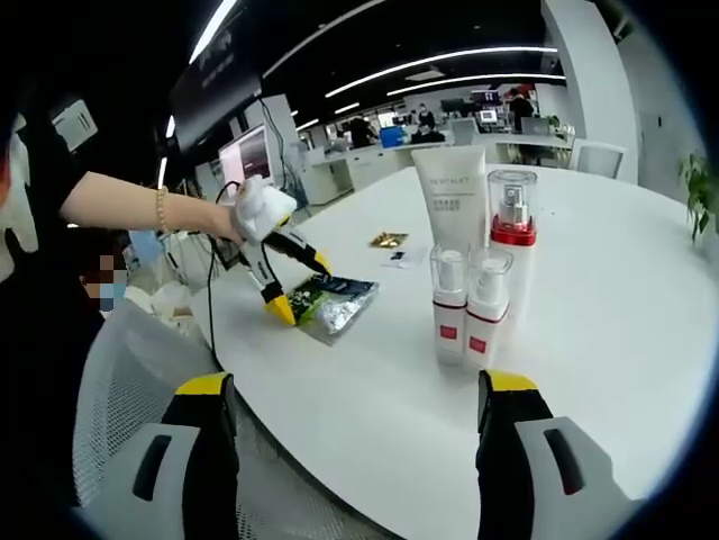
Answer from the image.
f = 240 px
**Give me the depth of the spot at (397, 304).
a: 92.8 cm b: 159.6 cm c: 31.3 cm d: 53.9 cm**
c: 31.3 cm

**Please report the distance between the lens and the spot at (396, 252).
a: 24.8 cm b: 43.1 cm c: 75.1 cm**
b: 43.1 cm

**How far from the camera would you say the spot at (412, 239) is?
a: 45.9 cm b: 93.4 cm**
a: 45.9 cm

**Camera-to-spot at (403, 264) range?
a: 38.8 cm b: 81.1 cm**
a: 38.8 cm

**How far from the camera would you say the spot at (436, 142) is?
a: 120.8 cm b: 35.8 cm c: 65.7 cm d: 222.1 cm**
d: 222.1 cm

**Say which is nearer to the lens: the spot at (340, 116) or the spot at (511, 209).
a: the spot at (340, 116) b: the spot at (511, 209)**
b: the spot at (511, 209)

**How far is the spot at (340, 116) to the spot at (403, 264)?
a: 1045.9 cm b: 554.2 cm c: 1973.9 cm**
b: 554.2 cm

